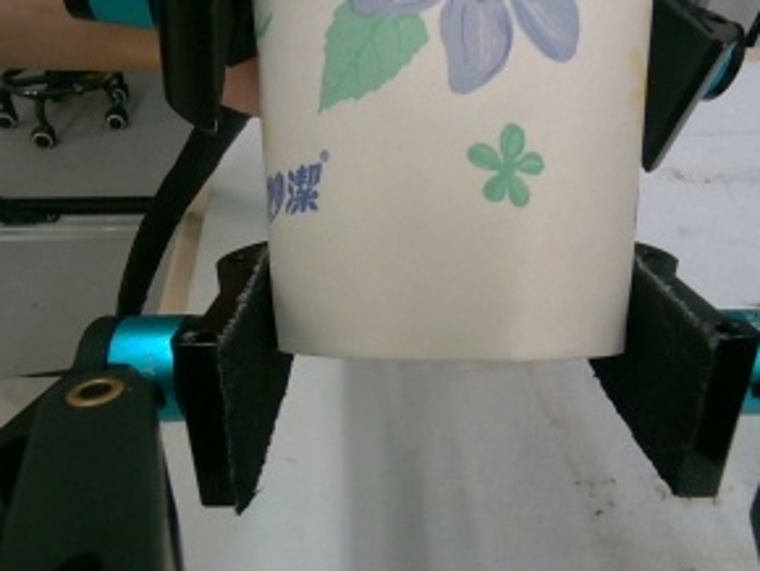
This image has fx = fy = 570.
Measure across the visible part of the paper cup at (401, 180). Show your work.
Real size ≈ 4.9 cm
Edge pixels: (268, 180), (635, 180)
Size in pixels = 635 - 268 = 367 px
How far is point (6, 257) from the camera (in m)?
1.345
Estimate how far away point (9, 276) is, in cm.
129.1
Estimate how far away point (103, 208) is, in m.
1.444
